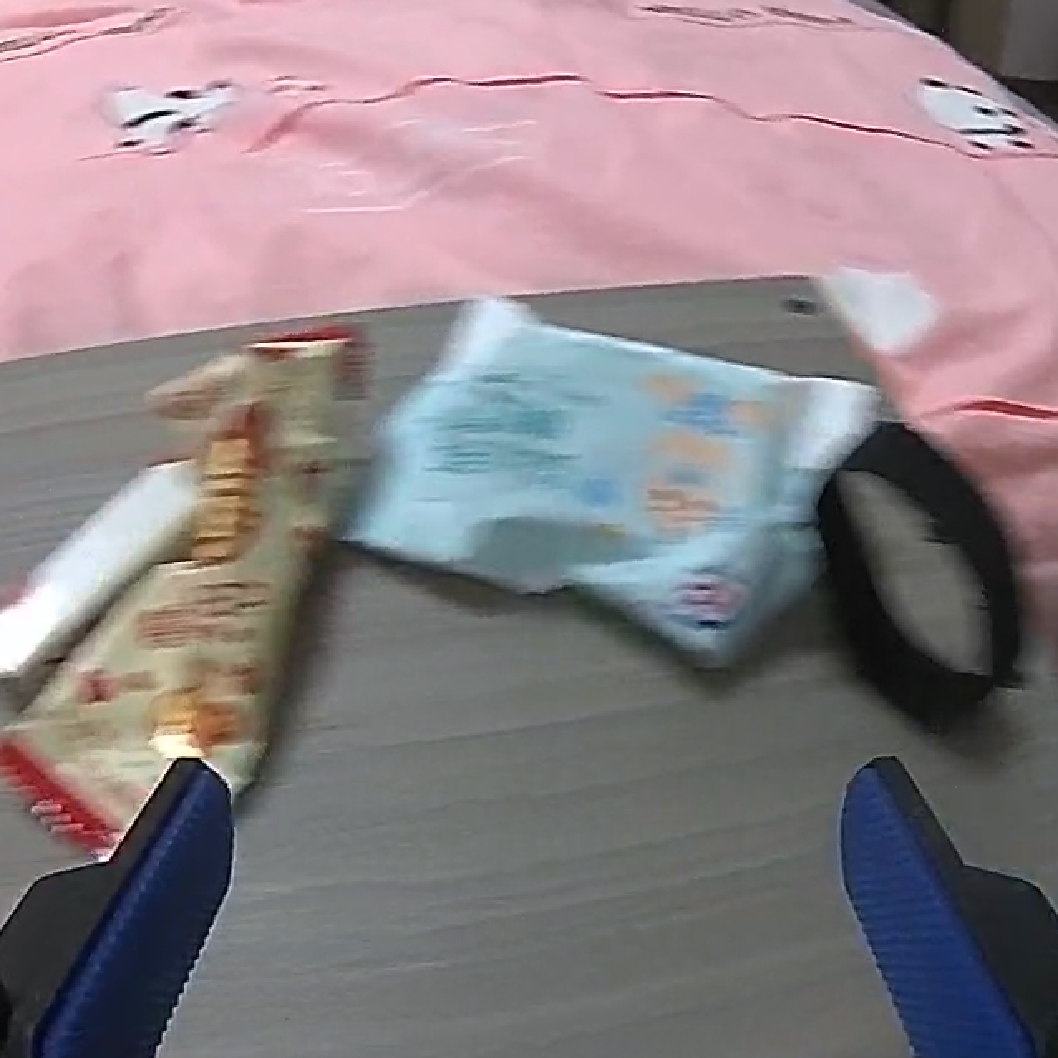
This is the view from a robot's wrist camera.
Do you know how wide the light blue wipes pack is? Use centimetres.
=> Edge to edge, the light blue wipes pack spans 5.6 centimetres.
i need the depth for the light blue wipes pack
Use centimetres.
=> The distance from the camera to the light blue wipes pack is 21.7 centimetres.
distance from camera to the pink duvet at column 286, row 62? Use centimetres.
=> Along the camera's viewing axis, the pink duvet is 57.0 centimetres out.
